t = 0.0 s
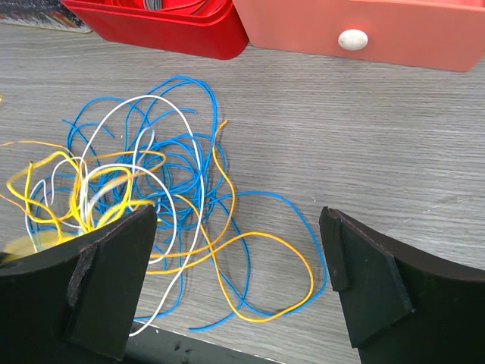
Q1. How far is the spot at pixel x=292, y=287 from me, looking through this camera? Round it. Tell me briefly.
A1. Roughly 24 cm.

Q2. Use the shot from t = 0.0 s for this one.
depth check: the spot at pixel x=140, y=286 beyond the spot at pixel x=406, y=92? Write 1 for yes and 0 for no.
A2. 0

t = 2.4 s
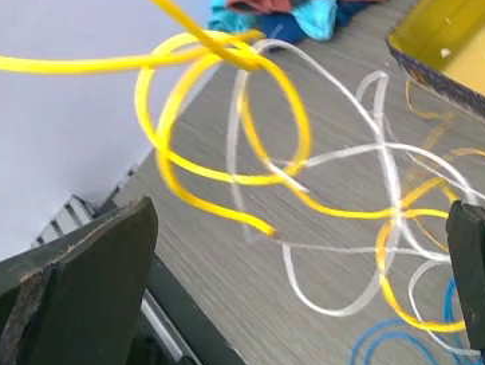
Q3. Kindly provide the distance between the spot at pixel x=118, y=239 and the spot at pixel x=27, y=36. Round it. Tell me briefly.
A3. ~60 cm

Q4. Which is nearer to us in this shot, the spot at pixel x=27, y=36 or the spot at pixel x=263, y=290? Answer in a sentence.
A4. That would be the spot at pixel x=263, y=290.

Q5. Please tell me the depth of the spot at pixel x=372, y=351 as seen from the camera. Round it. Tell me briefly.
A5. 41 cm, roughly.

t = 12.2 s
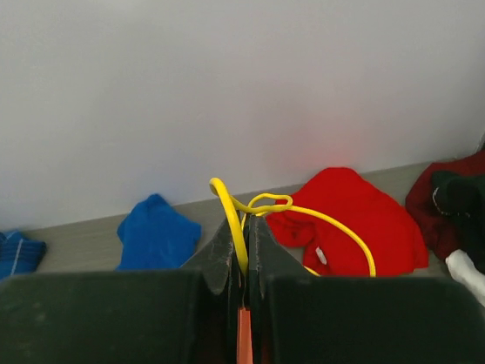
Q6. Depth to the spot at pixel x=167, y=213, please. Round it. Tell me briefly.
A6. About 67 cm from the camera.

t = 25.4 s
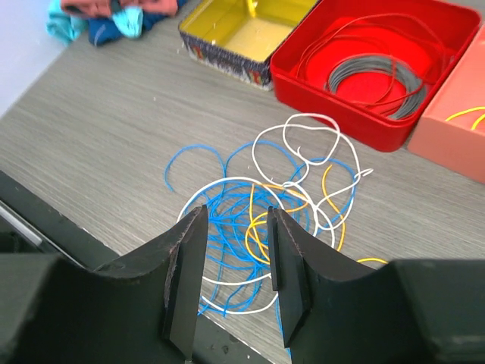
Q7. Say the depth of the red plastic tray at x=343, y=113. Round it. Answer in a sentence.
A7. It's 34 cm away.

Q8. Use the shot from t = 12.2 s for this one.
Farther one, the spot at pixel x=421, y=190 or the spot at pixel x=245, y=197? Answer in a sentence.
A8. It would be the spot at pixel x=245, y=197.

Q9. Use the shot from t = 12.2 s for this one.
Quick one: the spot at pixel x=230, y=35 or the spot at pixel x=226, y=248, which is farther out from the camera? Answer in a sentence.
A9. The spot at pixel x=230, y=35 is the more distant one.

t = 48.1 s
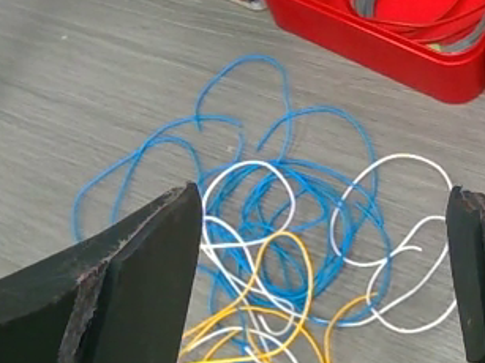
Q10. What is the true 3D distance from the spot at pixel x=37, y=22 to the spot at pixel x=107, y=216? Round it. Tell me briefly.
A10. Just about 21 cm.

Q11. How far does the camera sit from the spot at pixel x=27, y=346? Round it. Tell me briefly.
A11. Roughly 7 cm.

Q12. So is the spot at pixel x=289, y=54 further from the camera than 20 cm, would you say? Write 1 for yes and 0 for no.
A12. 1

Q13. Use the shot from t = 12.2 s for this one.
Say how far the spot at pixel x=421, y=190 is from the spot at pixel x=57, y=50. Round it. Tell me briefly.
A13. Roughly 62 cm.

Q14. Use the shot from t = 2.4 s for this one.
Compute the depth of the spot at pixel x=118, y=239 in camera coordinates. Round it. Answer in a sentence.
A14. I'd say 13 cm.

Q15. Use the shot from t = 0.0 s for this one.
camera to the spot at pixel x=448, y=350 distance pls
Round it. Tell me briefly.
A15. About 6 cm from the camera.

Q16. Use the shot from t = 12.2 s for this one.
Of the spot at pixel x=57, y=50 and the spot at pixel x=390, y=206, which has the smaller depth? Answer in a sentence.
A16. The spot at pixel x=57, y=50 is the nearer one.

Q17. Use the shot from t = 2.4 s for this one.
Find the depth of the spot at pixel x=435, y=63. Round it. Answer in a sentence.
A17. It's roughly 49 cm from the lens.

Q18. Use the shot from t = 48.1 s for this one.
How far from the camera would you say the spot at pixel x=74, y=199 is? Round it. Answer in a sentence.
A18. I'd say 48 cm.

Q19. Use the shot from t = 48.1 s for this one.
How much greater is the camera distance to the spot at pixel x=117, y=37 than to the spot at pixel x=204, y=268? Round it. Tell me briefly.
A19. Around 11 cm, I think.

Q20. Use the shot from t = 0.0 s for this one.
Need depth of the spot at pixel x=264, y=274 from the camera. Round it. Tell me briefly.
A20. 25 cm from the camera.

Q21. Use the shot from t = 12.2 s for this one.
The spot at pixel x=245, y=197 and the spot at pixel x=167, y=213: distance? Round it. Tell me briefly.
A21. Around 16 cm.

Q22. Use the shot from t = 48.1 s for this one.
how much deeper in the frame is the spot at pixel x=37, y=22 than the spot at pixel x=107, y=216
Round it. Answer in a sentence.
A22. My estimate is 10 cm.

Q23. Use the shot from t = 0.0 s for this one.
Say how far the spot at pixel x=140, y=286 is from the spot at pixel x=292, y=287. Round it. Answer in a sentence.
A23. I'd say 15 cm.

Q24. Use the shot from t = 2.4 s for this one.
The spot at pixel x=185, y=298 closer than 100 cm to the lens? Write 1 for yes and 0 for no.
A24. 1

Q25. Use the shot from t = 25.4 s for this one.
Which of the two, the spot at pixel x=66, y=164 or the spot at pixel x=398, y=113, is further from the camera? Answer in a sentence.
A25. The spot at pixel x=66, y=164 is more distant.

